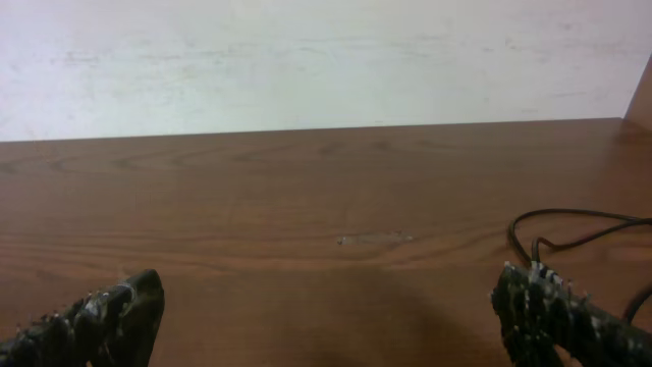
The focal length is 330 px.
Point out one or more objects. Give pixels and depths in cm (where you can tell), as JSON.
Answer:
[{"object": "pale scuff", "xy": [376, 240], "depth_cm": 36.1}, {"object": "black cable", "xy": [571, 212]}]

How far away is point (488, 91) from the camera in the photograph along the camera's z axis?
588 mm

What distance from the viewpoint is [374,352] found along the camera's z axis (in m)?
0.253

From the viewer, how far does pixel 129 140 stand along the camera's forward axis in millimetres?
610

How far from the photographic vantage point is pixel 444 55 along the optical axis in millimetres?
554

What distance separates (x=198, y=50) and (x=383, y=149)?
0.346 metres

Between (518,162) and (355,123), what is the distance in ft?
0.902

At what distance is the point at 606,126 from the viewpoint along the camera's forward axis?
1.935 feet

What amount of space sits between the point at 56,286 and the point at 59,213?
145 millimetres

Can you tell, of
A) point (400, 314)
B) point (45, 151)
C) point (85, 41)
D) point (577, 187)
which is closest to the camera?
point (400, 314)

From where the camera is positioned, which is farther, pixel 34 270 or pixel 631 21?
pixel 631 21

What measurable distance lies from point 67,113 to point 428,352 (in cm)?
69.3

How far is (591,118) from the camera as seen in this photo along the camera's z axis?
2.038ft

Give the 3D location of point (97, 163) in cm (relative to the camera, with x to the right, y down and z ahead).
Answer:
(-36.8, -3.0, 53.5)

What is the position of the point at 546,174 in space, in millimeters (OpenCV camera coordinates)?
(314, -10, 461)

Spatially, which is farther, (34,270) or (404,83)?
(404,83)

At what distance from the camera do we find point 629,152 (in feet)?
1.662

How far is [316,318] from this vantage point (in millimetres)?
280
